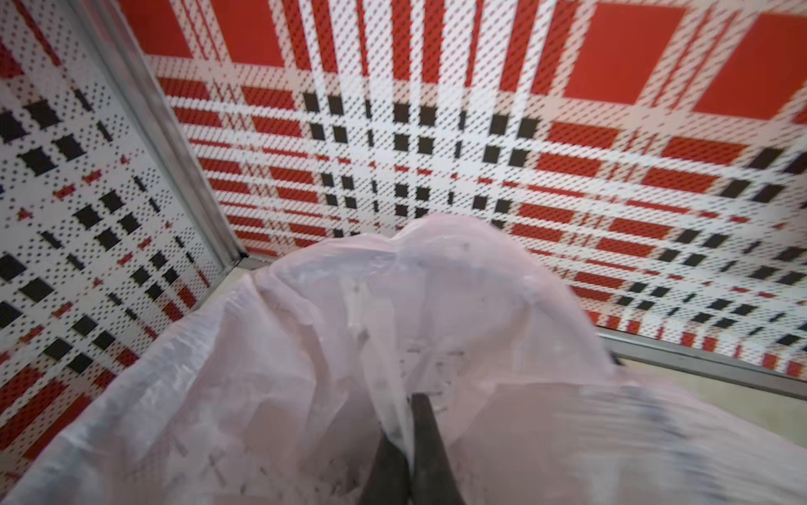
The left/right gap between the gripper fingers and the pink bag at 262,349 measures 75 millimetres to the left.
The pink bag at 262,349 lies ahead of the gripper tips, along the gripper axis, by 46 millimetres.
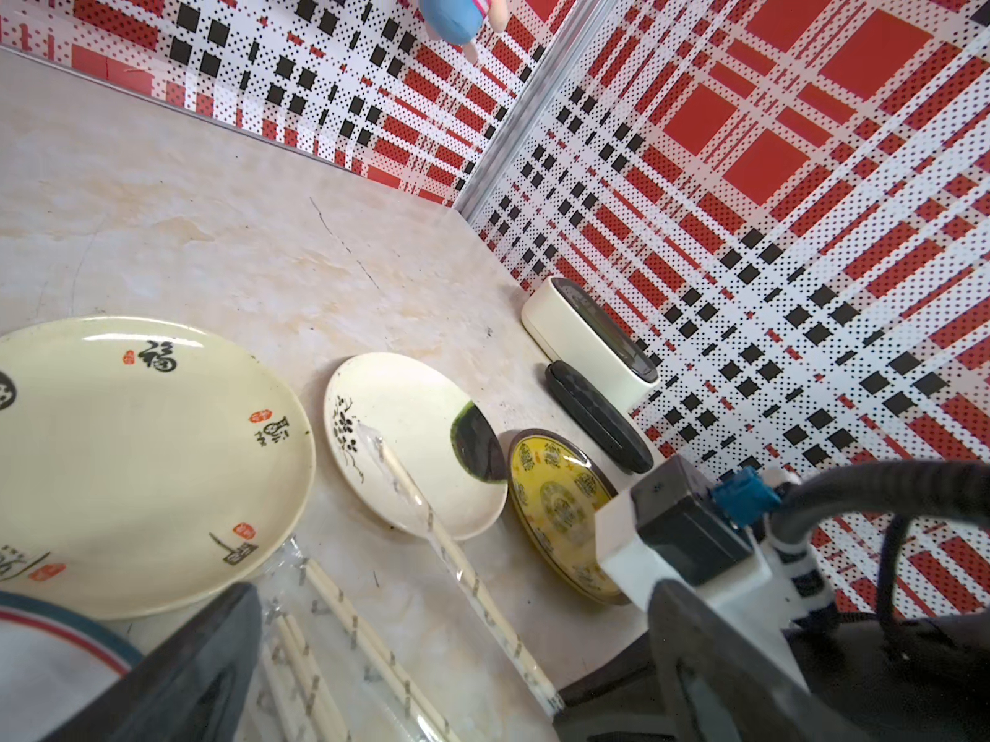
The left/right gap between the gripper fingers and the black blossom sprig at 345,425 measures 72 millimetres to the left.
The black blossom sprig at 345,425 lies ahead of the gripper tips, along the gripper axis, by 173 millimetres.
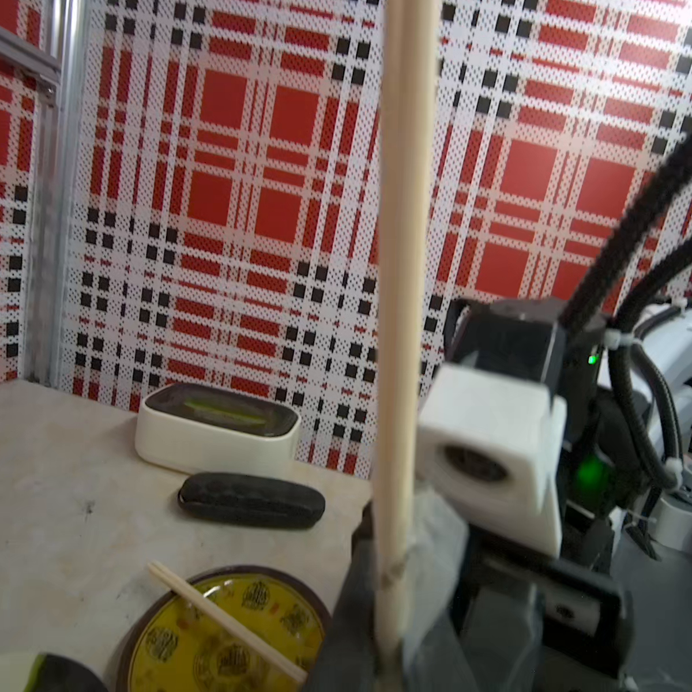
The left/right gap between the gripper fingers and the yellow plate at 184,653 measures 148 millimetres to the left.
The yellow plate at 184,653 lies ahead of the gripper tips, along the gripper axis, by 97 millimetres.
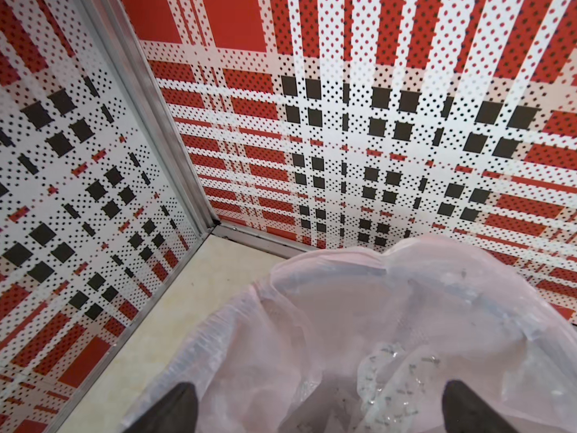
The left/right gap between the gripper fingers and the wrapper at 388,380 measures 55 millimetres to the right.
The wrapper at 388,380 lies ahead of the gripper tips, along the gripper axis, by 83 millimetres.
